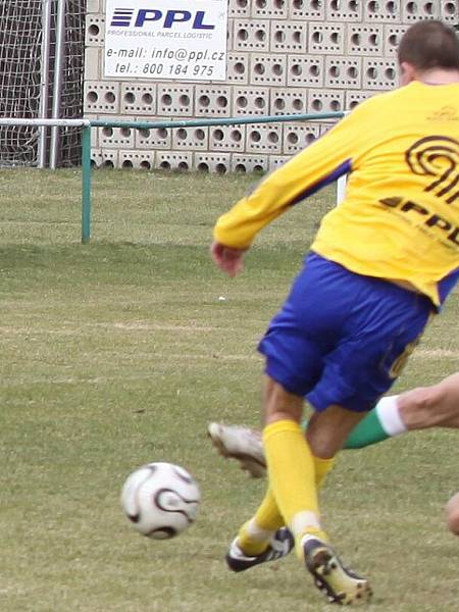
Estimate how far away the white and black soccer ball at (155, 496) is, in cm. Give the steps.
Edges: (120, 500), (200, 500)
True size ≈ 23.7 cm
Size in pixels = 200 - 120 = 80 px
Focal length ≈ 3710 px
Distance from the camera = focal length * true size / size in pixels = 3710 * 23.7 / 80 = 1099.1 cm
